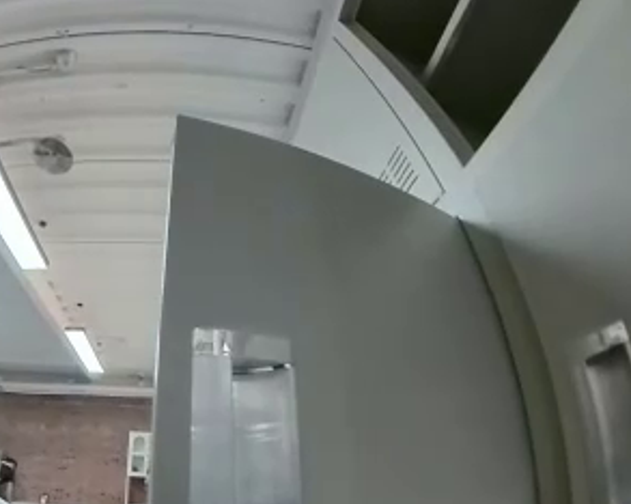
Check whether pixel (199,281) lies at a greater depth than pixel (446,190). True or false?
false

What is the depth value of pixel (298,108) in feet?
approx. 5.9 ft

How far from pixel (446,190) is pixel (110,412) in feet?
approx. 15.8 ft

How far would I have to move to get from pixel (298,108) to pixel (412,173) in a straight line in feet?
approx. 5.1 ft

